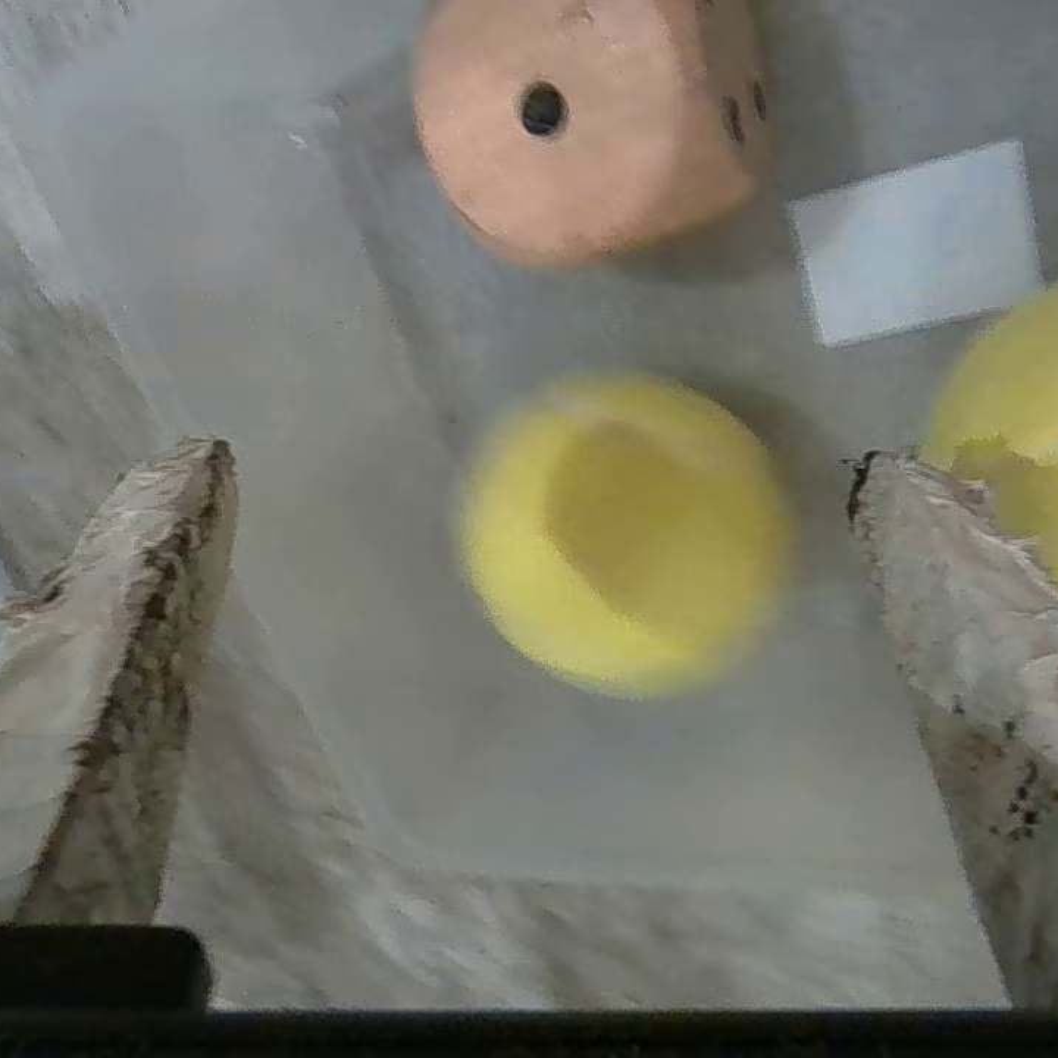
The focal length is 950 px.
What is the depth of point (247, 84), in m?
0.24
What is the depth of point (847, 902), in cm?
26.6
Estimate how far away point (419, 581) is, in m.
0.28
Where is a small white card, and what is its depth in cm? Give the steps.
Location: (917, 244)
Edges: (901, 170), (937, 325)
Size in the image = √((937 − 901)² + (325 − 170)²) = 159 px
Physical size ≈ 3.1 cm
Distance from the camera = focal length × physical size / size in the image = 950 × 3.1 / 159 = 18.5 cm
